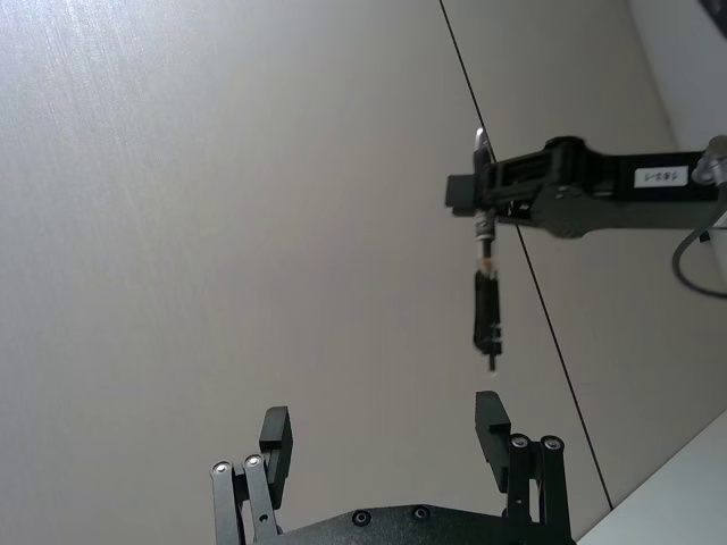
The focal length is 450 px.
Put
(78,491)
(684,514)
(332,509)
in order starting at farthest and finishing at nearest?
(684,514) > (332,509) > (78,491)

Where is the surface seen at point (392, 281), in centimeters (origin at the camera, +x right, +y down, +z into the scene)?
(2.7, 1.5, 45.5)

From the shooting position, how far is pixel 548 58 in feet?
2.057

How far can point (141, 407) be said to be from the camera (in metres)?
0.340

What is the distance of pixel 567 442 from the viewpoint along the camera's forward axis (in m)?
0.517

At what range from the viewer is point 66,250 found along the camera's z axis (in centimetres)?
33.7

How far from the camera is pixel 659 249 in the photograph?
2.162 feet

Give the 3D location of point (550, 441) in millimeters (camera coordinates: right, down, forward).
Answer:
(65, 62, 156)

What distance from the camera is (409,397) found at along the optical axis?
43.9 centimetres

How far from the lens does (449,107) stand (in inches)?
20.88

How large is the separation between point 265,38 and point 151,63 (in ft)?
0.370

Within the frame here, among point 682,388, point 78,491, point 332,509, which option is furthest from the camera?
point 682,388

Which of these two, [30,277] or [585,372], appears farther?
[585,372]

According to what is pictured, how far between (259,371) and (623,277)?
508 millimetres

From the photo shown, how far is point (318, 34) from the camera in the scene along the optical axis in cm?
46.7

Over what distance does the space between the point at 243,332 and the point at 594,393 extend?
43.5 centimetres

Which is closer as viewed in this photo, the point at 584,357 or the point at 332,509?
the point at 332,509

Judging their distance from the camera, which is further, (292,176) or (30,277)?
(292,176)

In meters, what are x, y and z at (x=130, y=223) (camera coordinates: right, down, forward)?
(-0.190, -0.035, 0.359)

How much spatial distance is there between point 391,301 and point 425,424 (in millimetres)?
125

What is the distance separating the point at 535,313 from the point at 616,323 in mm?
144

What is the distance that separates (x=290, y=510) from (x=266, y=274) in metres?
0.201

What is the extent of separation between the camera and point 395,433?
426 millimetres
